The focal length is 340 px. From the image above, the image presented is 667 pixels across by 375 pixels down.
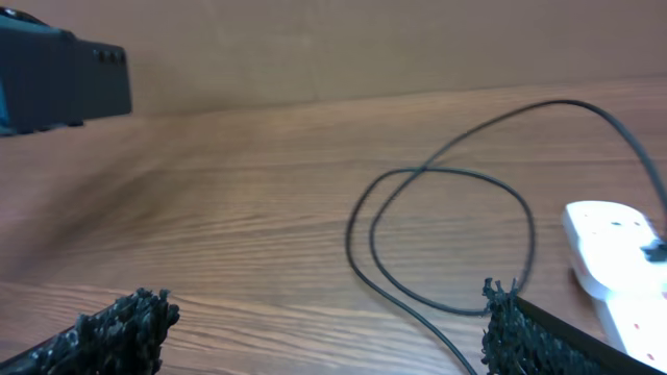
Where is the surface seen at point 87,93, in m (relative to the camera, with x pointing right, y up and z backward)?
(-0.239, 0.091, -0.329)

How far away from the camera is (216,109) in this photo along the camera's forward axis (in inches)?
26.40

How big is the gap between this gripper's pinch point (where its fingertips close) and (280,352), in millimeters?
275

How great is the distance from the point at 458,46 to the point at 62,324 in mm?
646

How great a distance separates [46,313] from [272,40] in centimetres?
49.4

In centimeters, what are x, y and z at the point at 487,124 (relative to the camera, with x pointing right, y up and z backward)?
(22.4, 8.8, -48.1)

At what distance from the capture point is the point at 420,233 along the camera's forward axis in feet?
1.27

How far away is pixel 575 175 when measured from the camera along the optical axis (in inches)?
15.46

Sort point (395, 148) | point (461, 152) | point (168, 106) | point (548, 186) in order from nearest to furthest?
1. point (548, 186)
2. point (461, 152)
3. point (395, 148)
4. point (168, 106)

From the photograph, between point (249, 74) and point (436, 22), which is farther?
point (249, 74)

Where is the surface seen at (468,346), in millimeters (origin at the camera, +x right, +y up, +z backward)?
(123, -143, -299)

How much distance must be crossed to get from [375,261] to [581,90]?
1.320ft

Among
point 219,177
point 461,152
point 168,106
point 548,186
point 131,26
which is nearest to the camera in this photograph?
point 548,186

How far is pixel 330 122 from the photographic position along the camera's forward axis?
562 millimetres

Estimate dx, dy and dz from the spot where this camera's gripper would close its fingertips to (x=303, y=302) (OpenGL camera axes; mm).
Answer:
(-28, -90, -267)

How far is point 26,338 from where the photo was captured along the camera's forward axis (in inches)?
16.16

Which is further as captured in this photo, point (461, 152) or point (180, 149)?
point (180, 149)

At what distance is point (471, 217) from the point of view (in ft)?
1.27

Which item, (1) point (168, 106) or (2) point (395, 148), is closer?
(2) point (395, 148)

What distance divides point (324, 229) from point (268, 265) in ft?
0.26

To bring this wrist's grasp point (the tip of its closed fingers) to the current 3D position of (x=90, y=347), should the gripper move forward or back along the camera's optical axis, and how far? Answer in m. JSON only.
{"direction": "back", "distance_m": 0.030}

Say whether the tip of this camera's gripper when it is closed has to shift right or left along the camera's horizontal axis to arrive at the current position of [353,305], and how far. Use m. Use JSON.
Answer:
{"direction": "right", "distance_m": 0.024}

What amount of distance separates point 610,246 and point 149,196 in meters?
0.58

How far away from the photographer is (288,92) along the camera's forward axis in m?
0.61

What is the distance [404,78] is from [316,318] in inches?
15.59

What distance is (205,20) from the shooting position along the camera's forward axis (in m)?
0.54

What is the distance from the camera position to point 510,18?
0.46 meters
